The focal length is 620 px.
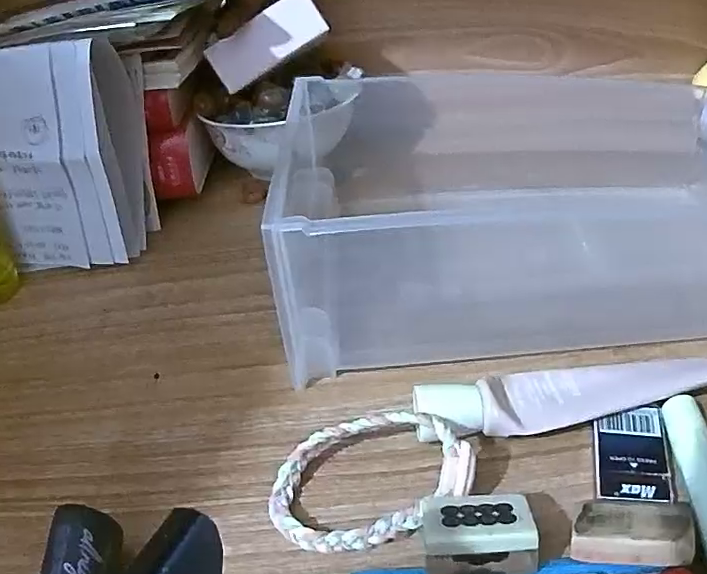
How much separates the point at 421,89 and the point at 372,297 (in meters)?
0.159

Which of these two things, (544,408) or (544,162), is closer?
(544,408)

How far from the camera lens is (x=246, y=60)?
356 millimetres

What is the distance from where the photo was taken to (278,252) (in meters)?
0.212

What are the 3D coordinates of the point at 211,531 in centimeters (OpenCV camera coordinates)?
(-2.7, 4.3, 10.4)

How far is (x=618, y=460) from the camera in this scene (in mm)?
199

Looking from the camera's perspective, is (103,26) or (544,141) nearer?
(103,26)

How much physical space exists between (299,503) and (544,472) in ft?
0.293

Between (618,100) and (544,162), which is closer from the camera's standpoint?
(618,100)

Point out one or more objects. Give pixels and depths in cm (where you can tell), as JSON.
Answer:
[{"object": "clear plastic bin", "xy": [558, 253]}, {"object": "small lock", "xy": [478, 538], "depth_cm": 16.6}, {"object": "pink tube", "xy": [578, 393], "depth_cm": 22.1}]

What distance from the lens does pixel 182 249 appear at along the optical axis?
0.350 meters

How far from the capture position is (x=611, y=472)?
0.640 ft

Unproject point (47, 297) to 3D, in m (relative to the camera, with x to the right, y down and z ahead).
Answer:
(-0.179, 0.003, 0.326)

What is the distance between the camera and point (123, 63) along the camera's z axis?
0.306 m

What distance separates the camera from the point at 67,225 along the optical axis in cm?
32.4

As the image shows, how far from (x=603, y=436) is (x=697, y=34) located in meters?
0.388

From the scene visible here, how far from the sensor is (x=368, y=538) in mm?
190

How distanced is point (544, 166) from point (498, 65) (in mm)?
122
